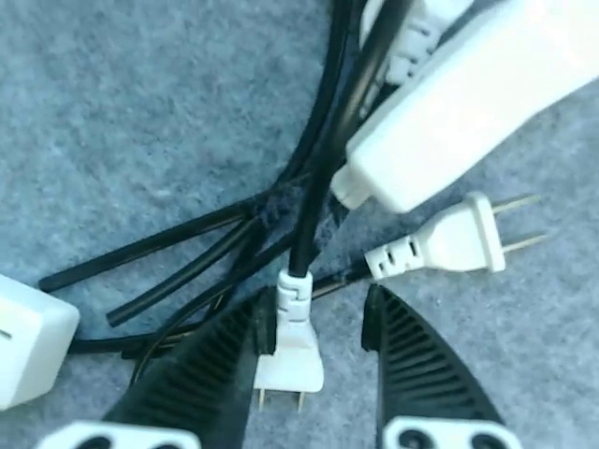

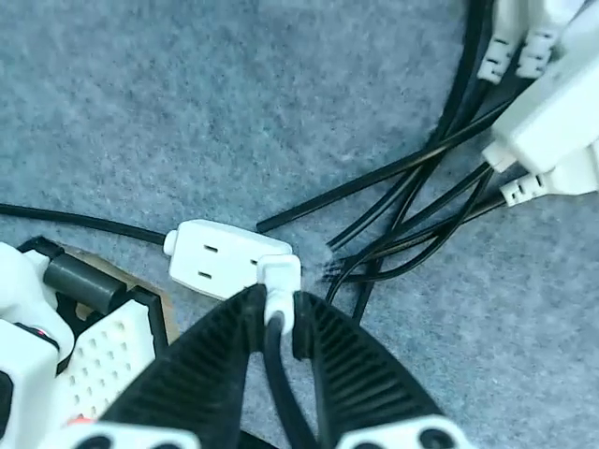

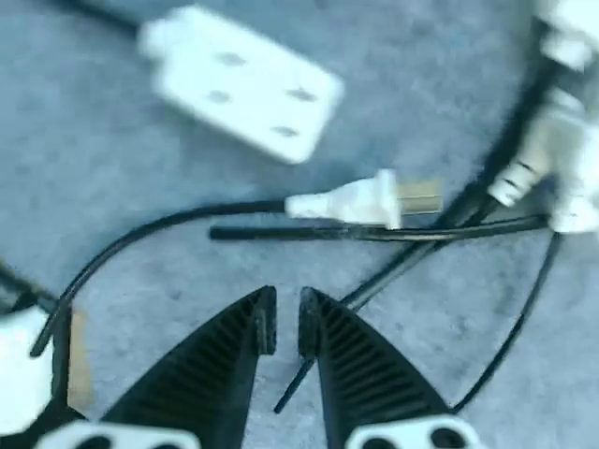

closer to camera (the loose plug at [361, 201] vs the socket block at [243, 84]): the socket block
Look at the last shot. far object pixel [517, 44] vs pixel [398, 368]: pixel [517, 44]
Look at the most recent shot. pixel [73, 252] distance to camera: 16.7 centimetres
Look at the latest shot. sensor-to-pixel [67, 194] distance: 15.8 centimetres
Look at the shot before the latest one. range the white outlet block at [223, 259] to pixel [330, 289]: 5.0 centimetres
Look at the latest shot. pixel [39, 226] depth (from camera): 16.3 centimetres
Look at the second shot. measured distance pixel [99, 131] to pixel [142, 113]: 2.3 centimetres
